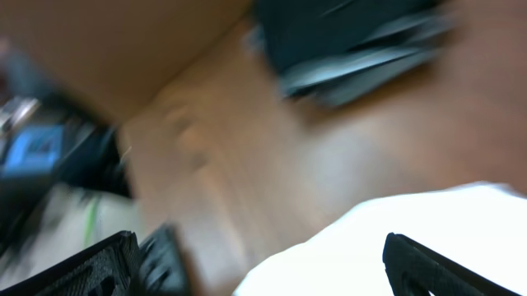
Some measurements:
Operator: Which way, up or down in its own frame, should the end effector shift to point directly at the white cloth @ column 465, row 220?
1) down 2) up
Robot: 1)
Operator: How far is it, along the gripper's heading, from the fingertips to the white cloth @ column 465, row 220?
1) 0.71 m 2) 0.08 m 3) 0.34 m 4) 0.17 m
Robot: 4)
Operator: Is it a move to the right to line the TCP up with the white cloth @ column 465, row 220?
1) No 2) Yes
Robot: 2)
